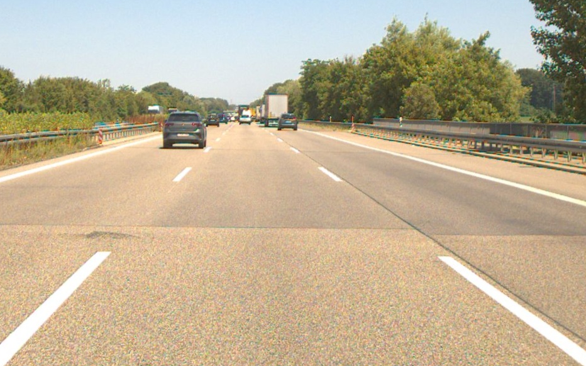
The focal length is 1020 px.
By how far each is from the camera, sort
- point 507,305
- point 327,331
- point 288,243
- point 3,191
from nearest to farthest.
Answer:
point 327,331 → point 507,305 → point 288,243 → point 3,191

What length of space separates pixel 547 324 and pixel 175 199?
11.6 meters

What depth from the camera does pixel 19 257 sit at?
1086cm

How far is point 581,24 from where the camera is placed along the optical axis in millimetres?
35744

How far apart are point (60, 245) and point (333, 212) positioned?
18.2ft

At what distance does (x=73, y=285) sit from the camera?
29.9 feet

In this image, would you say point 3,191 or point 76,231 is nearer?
point 76,231

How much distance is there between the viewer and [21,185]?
2177 centimetres

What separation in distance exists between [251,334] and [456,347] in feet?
4.76

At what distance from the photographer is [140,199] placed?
18.5m

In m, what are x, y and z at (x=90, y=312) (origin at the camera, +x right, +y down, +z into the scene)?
(-1.57, 0.96, 7.92)

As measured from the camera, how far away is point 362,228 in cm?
1402

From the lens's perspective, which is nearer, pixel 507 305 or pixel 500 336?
pixel 500 336

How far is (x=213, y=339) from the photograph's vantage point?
704 centimetres

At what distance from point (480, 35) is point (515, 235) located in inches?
2639

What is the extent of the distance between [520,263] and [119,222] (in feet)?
20.0

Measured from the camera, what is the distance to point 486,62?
7926cm

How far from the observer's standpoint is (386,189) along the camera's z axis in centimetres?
2082

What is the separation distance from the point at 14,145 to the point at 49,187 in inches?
449

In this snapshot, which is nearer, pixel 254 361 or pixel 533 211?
pixel 254 361

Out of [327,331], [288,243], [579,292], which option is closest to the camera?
[327,331]

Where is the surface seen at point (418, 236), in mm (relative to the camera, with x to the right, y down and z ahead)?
(1610, 652, 13147)

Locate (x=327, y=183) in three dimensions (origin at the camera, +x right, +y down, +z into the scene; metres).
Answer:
(0.76, 0.00, 22.83)
